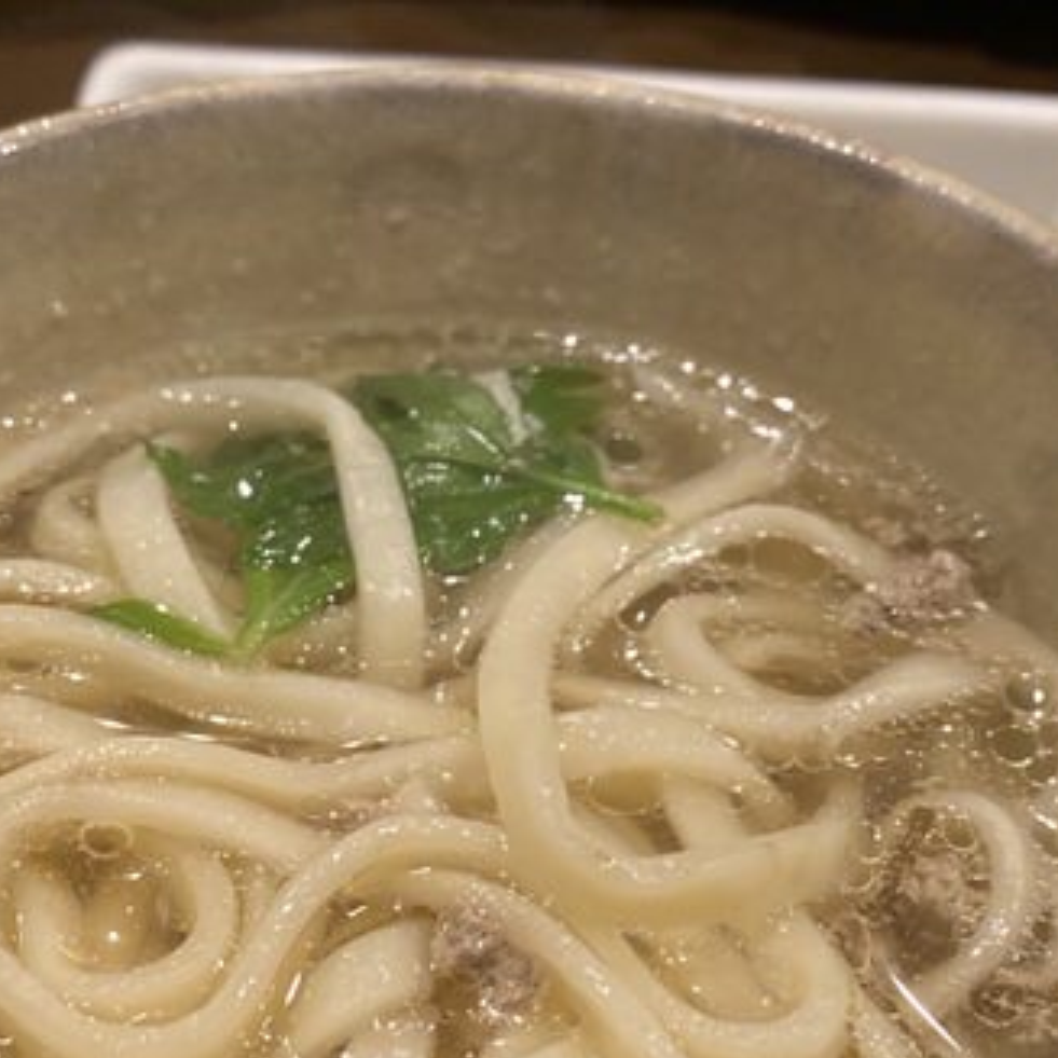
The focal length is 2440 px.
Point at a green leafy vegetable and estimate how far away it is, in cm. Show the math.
Location: (438, 490)
Edges: (95, 613), (593, 425)
Size in pixels = √((593 − 95)² + (613 − 425)²) = 532 px
Physical size ≈ 3.9 cm
Depth = focal length × physical size / size in pixels = 2440 × 3.9 / 532 = 17.9 cm
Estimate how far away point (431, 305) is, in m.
0.186
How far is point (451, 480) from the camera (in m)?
0.179
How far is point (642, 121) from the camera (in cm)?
17.4
